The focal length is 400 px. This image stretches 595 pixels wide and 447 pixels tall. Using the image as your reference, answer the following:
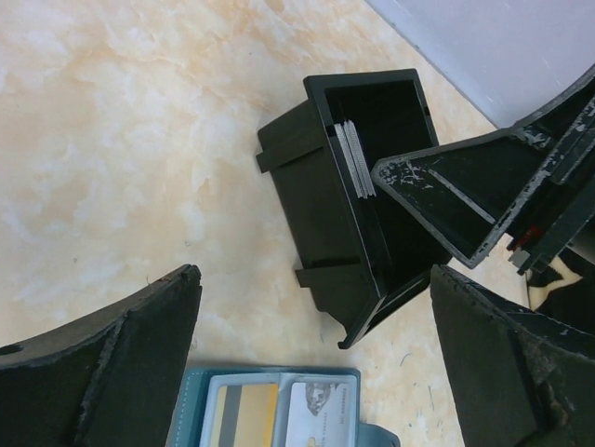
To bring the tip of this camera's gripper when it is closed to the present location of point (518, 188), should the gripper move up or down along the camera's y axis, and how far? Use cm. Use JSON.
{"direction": "up", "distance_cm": 3.5}

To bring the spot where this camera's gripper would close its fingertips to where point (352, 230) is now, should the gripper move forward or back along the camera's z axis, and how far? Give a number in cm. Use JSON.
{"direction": "forward", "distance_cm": 9.3}

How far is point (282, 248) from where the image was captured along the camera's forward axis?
0.302 metres

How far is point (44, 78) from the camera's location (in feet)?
0.732

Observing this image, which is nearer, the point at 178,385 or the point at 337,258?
the point at 178,385

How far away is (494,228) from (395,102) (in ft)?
0.562

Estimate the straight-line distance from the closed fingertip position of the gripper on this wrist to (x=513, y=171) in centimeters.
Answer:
10.7

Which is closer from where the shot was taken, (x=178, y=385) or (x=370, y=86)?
(x=178, y=385)

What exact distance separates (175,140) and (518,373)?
237 millimetres

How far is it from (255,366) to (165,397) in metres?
0.165

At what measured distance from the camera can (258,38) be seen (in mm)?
320

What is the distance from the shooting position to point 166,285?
123mm

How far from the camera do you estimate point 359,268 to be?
0.817ft

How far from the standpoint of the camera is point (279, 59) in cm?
33.0

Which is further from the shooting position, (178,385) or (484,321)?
(178,385)

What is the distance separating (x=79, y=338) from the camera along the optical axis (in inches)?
3.25

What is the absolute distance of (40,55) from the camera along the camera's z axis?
0.224 metres

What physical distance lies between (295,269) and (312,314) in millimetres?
38

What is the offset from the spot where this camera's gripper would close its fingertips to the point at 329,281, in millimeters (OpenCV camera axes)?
(16, 21, 128)

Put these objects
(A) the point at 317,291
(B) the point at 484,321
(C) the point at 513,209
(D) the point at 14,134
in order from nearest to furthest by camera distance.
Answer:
1. (B) the point at 484,321
2. (C) the point at 513,209
3. (D) the point at 14,134
4. (A) the point at 317,291

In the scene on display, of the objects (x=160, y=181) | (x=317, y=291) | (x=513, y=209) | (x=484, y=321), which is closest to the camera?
(x=484, y=321)

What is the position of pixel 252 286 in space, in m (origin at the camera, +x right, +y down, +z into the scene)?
(-0.031, 0.044, 0.282)

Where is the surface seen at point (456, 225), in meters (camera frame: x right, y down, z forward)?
(0.080, 0.001, 0.198)

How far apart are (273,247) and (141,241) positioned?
0.094 m

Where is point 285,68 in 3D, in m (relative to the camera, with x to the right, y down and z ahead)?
(-0.009, -0.128, 0.333)

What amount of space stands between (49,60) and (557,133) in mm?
261

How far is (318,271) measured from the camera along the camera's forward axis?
0.919ft
